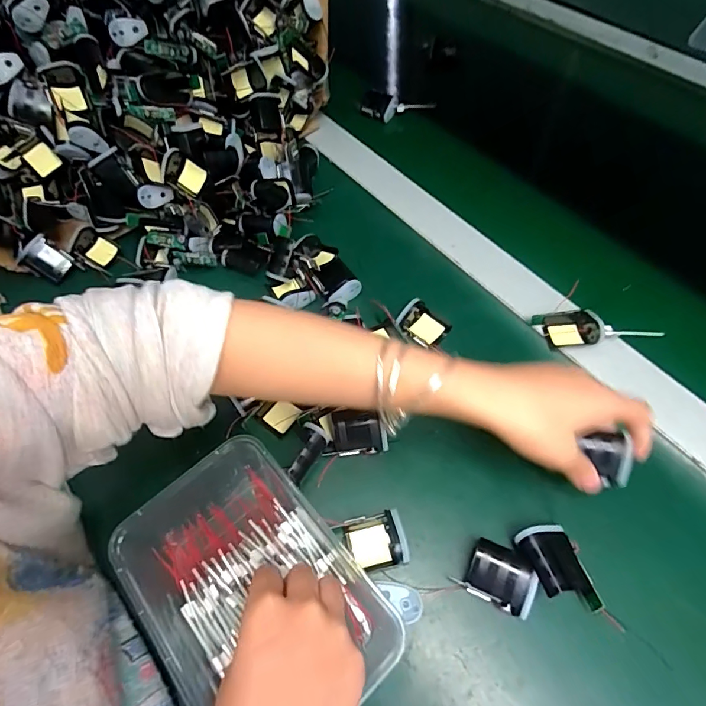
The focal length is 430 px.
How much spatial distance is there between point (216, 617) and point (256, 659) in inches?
3.34

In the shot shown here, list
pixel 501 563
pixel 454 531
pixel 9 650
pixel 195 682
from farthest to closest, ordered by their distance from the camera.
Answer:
pixel 454 531 > pixel 501 563 > pixel 195 682 > pixel 9 650

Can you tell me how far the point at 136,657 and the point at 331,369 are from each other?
21.1cm

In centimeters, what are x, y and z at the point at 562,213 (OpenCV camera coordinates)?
(23.8, -15.9, 49.4)

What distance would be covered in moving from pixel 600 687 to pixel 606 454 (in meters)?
0.140

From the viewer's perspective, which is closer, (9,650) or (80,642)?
(9,650)

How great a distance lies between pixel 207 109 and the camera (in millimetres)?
459

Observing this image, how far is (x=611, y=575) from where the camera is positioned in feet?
0.967

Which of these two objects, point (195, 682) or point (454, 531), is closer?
point (195, 682)

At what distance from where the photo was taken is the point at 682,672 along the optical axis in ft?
0.863

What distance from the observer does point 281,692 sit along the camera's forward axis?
0.194 m

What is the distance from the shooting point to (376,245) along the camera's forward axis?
50.3cm

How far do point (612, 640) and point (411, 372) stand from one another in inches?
8.52

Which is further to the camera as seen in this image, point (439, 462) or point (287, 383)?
point (439, 462)

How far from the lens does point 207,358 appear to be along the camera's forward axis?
244 millimetres

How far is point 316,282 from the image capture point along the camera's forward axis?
42.5cm

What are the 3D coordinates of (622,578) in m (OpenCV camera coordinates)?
(0.182, 0.152, 0.293)

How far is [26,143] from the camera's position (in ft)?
1.375

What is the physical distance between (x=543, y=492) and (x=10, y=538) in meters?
0.333

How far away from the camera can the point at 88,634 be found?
8.89 inches

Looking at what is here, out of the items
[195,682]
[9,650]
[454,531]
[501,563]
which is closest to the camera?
[9,650]

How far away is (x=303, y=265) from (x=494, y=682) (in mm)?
358

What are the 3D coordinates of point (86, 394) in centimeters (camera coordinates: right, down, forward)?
(-13.4, 2.1, 21.8)
